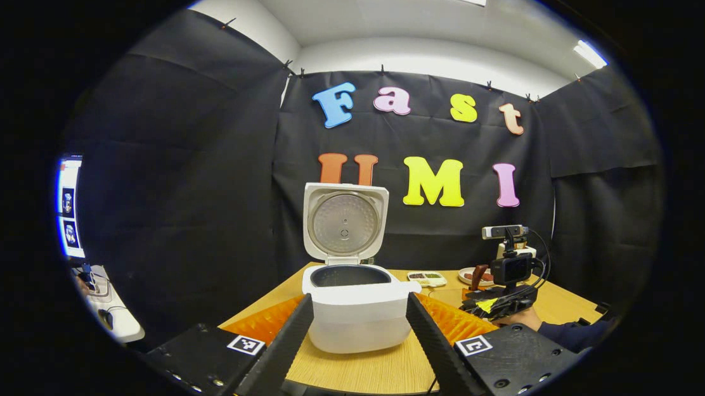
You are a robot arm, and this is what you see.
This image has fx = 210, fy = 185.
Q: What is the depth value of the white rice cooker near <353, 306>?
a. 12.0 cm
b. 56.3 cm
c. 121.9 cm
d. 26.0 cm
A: d
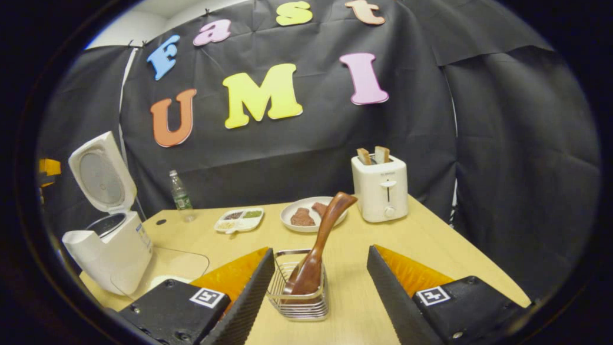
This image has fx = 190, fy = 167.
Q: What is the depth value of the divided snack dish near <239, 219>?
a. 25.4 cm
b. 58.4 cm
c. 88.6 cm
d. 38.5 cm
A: b
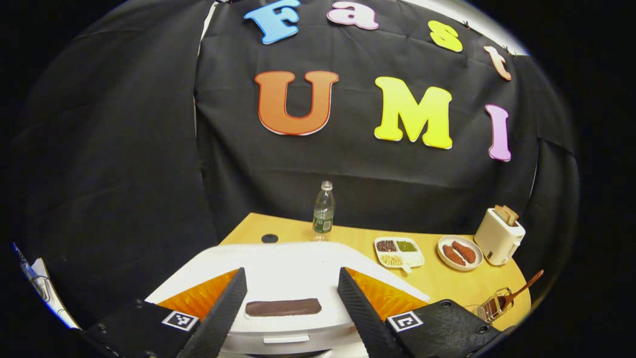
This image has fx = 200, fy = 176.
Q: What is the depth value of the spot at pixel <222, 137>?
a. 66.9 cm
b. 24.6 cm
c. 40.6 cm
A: a
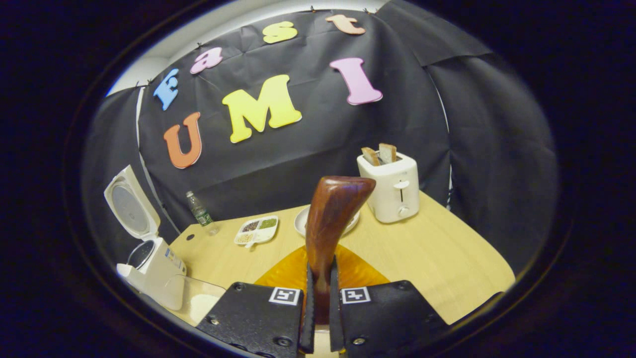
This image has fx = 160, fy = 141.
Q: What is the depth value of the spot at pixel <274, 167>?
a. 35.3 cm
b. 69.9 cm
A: b
